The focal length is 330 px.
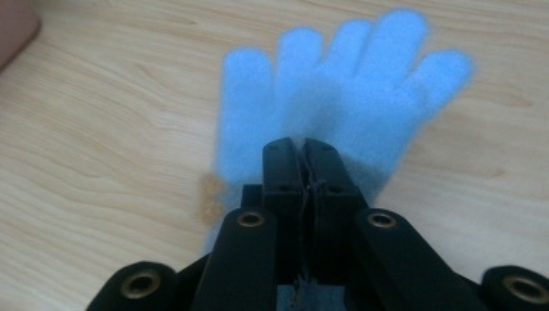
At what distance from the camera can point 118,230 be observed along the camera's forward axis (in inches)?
8.11

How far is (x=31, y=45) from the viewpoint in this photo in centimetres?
29.1

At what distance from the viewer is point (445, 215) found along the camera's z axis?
19.7cm

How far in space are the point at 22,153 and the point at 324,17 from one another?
10.18 inches

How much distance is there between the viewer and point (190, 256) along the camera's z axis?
0.643ft

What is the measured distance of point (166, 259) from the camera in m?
0.196

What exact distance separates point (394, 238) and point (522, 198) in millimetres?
176

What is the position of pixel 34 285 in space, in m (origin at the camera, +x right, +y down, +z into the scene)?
(-0.145, 0.078, 0.194)

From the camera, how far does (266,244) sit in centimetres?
6.7

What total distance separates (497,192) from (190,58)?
0.234 m

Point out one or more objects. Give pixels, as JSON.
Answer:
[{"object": "light blue glove", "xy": [338, 98]}]

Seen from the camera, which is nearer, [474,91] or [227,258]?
[227,258]

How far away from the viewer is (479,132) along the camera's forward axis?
8.64 inches

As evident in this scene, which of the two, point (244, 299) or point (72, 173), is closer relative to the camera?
point (244, 299)

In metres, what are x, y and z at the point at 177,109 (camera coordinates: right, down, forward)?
(-0.073, -0.034, 0.246)

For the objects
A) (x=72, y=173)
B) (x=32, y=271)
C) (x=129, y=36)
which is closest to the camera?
(x=32, y=271)

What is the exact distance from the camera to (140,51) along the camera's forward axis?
27.7 cm

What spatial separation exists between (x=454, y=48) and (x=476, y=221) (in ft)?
0.440
